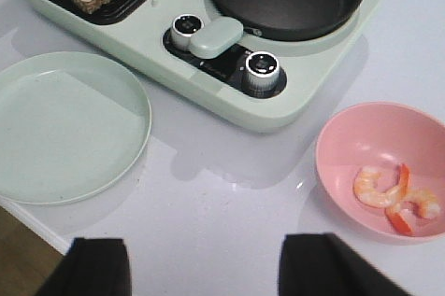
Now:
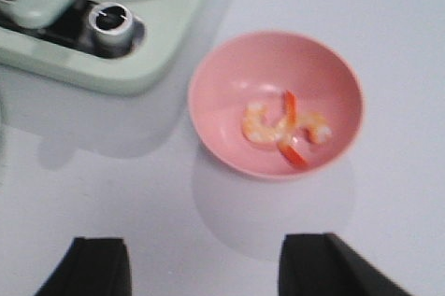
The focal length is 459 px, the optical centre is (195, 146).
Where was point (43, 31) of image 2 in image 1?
[203, 63]
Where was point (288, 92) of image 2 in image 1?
[403, 165]
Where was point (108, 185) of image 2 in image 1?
[224, 205]
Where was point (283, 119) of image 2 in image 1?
[395, 188]
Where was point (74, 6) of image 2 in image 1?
[231, 48]
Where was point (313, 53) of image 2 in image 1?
[437, 135]
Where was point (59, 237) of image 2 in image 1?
[175, 237]
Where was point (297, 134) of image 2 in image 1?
[406, 206]
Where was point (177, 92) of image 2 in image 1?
[298, 141]
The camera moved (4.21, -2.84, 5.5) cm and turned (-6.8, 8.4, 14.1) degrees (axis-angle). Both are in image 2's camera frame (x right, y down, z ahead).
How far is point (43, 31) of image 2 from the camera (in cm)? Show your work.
Match in image 1: (203, 63)
Lens distortion: small
With the camera's turn undone = (203, 63) rotated by (6.8, -8.4, -14.1) degrees = (107, 13)
Parallax in x = 107 - 43 = 64 px
Pixels from centre = 107 - 195 = -88 px
Depth = (focal length × move right - pixels from centre × move ahead) / parallax = (459 × 4.21 - (-88) × 5.5) / 64 = (1932.39 - (-484)) / 64 = 2416.39 / 64 = 37.8 cm
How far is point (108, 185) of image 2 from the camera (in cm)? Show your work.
Match in image 1: (224, 205)
Lens distortion: small
With the camera's turn undone = (224, 205) rotated by (6.8, -8.4, -14.1) degrees = (164, 150)
Parallax in x = 164 - 108 = 56 px
Pixels from centre = 164 - 195 = -31 px
Depth = (focal length × move right - pixels from centre × move ahead) / parallax = (459 × 4.21 - (-31) × 5.5) / 56 = (1932.39 - (-170.5)) / 56 = 2102.89 / 56 = 37.6 cm
